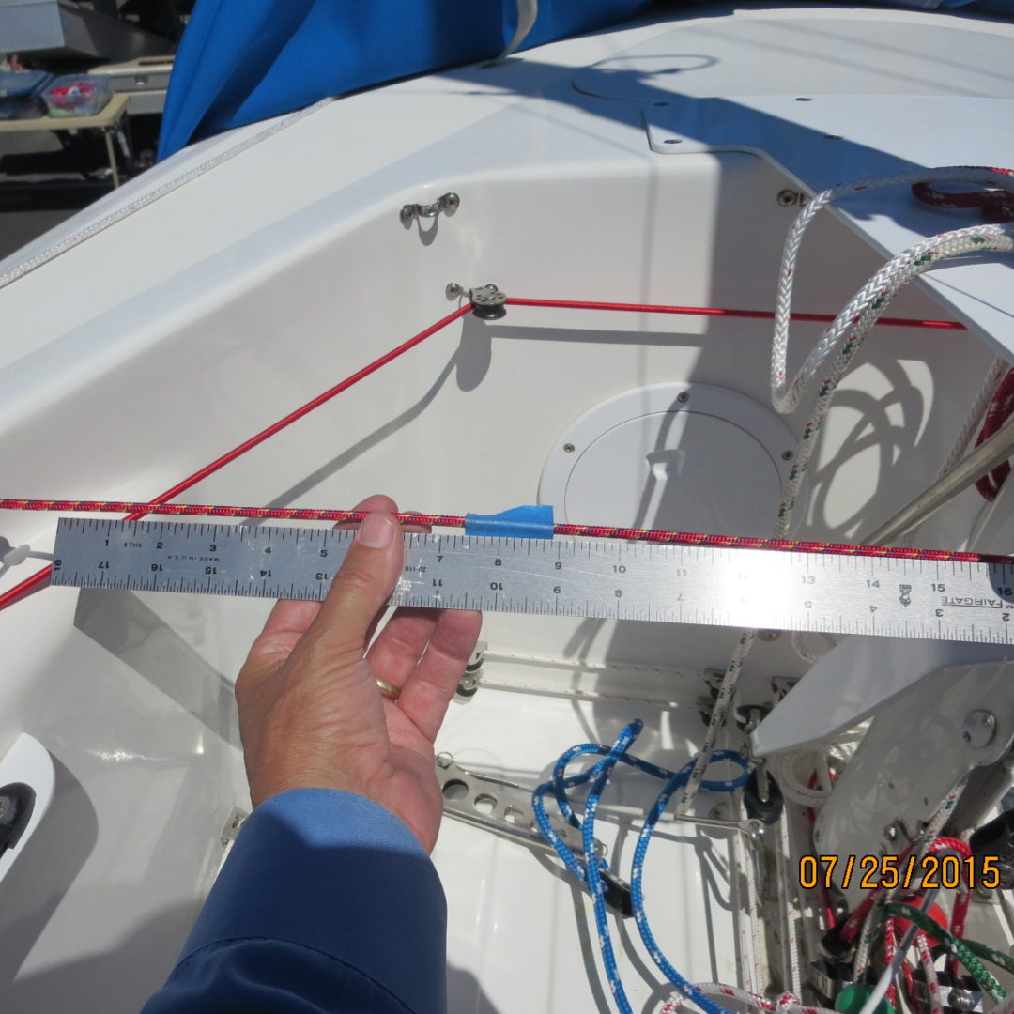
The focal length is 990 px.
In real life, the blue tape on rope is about 1.6 inches long.
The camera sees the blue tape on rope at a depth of 18.3 inches.
